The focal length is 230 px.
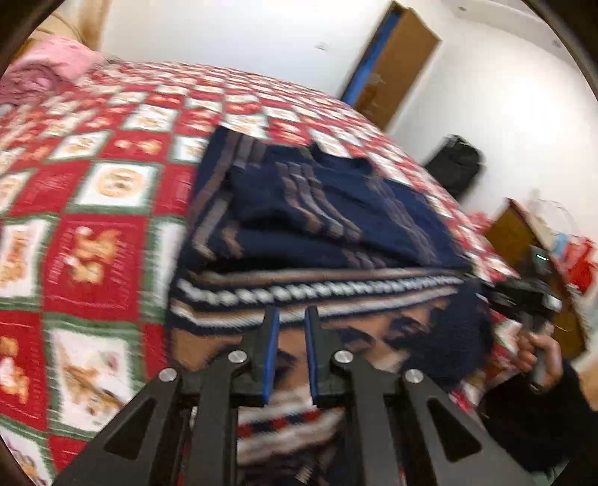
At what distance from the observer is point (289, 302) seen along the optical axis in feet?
0.532

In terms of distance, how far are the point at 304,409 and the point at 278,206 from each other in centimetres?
14.9

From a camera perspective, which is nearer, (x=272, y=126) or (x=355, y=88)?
(x=272, y=126)

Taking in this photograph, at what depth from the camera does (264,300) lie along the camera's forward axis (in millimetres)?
155

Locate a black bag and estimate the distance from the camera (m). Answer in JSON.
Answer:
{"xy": [456, 168], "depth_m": 1.642}

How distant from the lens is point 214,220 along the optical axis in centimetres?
15.4

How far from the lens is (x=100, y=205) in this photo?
0.146 metres

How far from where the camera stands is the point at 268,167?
0.216 metres

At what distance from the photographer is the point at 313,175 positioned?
9.62 inches

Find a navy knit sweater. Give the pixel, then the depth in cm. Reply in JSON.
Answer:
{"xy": [329, 221], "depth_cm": 19.8}

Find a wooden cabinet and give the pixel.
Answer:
[520,232]

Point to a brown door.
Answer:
[396,64]

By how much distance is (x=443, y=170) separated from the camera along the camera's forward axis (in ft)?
5.792

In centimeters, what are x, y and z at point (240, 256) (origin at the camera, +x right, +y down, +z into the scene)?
(-3.3, 0.1, 14.3)

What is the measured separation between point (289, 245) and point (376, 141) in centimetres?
67.8

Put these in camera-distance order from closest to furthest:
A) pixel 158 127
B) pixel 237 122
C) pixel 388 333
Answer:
1. pixel 388 333
2. pixel 158 127
3. pixel 237 122

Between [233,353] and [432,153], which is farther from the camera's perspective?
[432,153]

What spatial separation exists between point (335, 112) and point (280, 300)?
2.815 ft

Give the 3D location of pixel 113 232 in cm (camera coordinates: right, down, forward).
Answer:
(-14.1, -1.8, 14.0)

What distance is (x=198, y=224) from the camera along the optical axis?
14.6cm

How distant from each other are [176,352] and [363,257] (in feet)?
0.557
